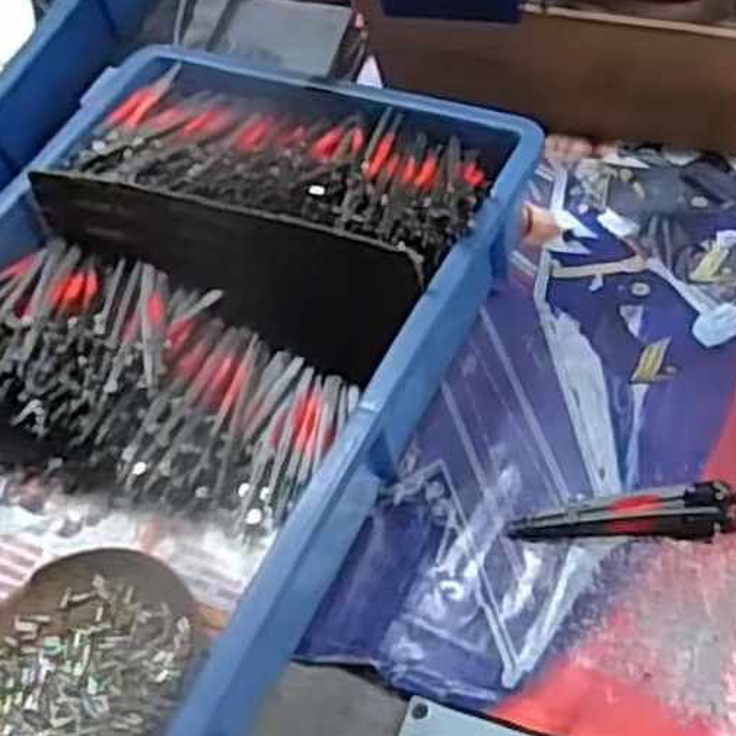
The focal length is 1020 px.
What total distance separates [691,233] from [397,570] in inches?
11.01

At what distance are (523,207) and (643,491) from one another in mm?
222

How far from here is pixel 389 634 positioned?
1.664ft

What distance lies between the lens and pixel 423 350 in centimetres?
53.7

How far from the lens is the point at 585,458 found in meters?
0.543

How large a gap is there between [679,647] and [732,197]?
30.5cm

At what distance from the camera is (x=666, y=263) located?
0.607 meters

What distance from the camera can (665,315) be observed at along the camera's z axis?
0.585 metres

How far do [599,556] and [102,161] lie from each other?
37.6cm

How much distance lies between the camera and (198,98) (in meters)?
0.684

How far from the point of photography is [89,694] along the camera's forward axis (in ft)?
1.699

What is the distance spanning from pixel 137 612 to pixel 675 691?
0.264 meters

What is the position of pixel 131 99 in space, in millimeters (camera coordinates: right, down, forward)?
(-147, -174, 688)

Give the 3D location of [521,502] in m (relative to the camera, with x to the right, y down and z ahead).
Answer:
(0.083, 0.071, 0.537)

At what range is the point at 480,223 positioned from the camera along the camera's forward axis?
55.1cm

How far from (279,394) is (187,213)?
4.51 inches

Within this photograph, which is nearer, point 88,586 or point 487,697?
point 487,697

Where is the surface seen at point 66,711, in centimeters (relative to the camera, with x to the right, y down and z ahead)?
(-13.4, 15.8, 51.4)

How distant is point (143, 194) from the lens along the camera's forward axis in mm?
600
